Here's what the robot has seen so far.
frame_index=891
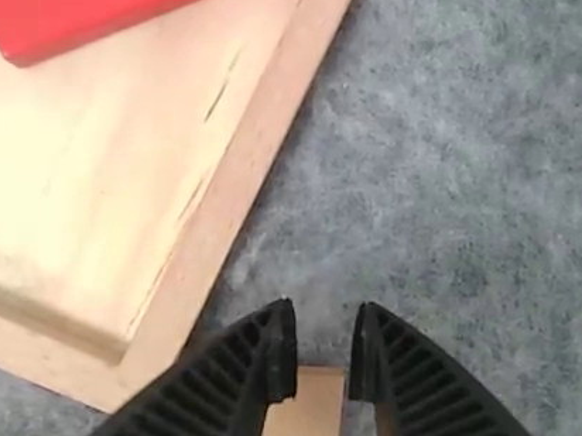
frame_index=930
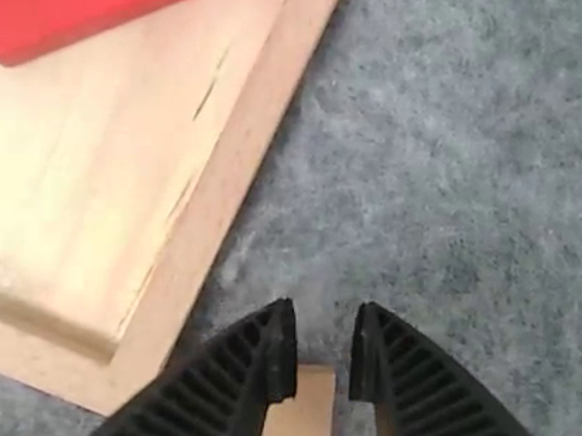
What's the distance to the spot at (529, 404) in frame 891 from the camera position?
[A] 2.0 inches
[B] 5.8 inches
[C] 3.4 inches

[B] 5.8 inches

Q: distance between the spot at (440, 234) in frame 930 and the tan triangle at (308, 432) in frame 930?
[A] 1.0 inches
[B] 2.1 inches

[B] 2.1 inches

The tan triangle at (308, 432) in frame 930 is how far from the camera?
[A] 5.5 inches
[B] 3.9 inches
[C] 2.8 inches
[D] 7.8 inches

[A] 5.5 inches

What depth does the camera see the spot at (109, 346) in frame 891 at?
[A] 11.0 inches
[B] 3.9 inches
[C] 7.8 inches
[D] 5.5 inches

[D] 5.5 inches

